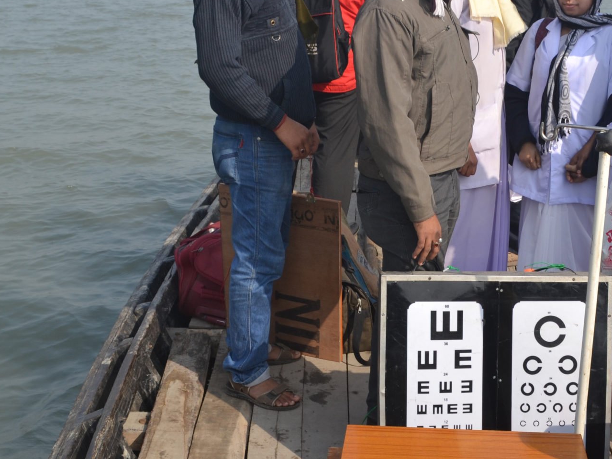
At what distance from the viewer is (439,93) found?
3.18 m

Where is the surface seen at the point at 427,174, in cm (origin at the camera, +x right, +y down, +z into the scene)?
(43, -19, 312)

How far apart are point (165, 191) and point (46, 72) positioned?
922cm

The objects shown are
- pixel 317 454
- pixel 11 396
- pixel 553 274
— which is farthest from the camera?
pixel 11 396

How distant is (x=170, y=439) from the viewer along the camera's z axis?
11.8ft

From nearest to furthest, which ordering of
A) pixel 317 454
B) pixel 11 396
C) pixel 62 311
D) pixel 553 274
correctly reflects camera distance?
1. pixel 553 274
2. pixel 317 454
3. pixel 11 396
4. pixel 62 311

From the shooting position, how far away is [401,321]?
301 centimetres

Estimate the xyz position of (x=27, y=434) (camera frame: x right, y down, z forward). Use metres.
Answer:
(-1.84, 1.37, 6.20)

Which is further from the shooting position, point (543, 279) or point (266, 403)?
point (266, 403)

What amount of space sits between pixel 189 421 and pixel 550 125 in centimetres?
196

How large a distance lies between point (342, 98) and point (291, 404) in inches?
69.3

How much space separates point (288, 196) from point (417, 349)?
103 centimetres

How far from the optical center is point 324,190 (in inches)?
197

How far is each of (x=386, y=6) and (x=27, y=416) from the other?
15.1ft

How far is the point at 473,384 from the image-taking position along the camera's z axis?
3.03 meters

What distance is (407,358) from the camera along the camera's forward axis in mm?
3033

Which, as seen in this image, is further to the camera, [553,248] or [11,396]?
[11,396]

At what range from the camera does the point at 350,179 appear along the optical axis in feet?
16.6

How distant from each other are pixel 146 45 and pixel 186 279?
2003 cm

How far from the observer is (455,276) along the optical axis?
2.97 metres

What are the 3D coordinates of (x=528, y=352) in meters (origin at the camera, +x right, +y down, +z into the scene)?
(0.77, 0.43, 2.99)

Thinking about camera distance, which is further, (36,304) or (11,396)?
(36,304)

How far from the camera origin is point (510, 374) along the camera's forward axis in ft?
9.89
